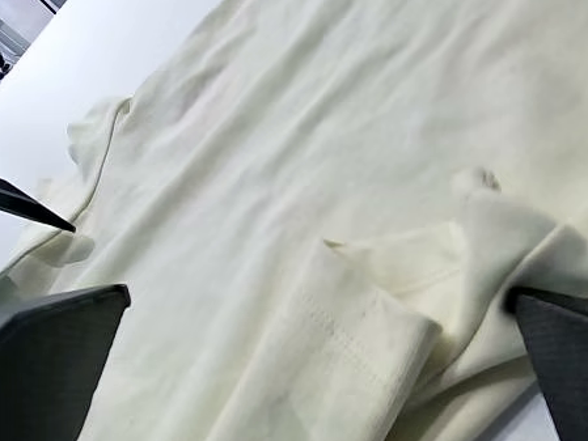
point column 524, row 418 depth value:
3.3 in
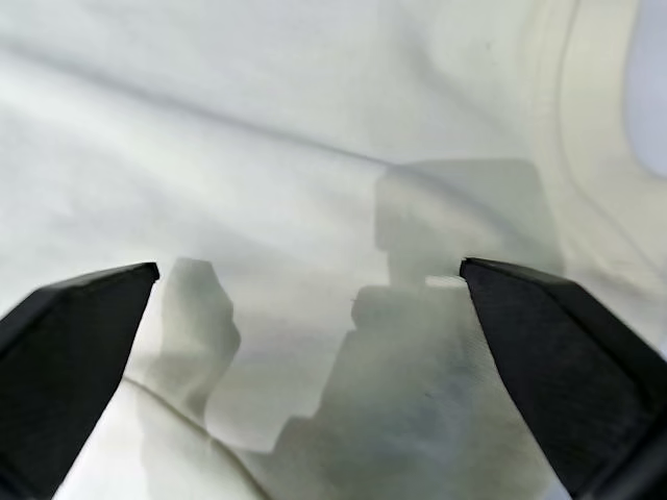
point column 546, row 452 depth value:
2.5 in
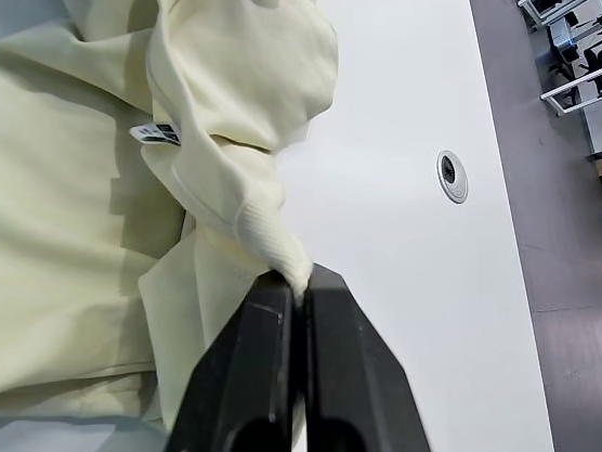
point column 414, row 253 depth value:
10.9 in
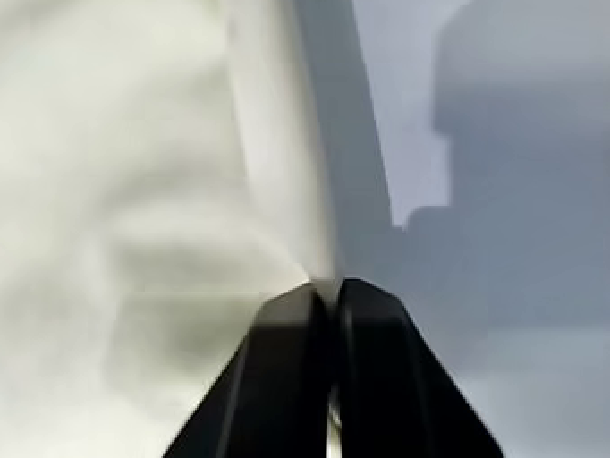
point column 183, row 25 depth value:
4.9 in
